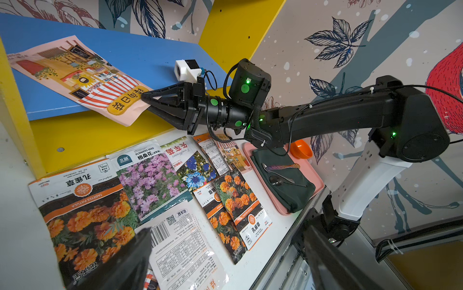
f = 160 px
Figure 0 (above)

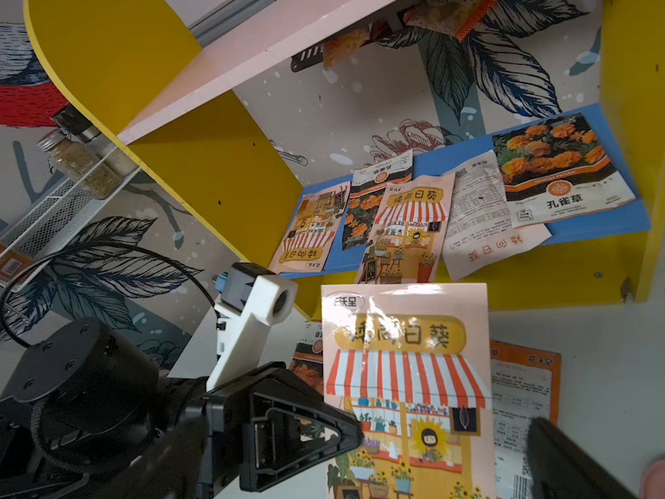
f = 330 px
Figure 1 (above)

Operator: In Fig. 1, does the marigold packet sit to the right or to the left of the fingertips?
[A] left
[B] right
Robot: B
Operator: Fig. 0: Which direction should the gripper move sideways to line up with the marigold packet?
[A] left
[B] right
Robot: A
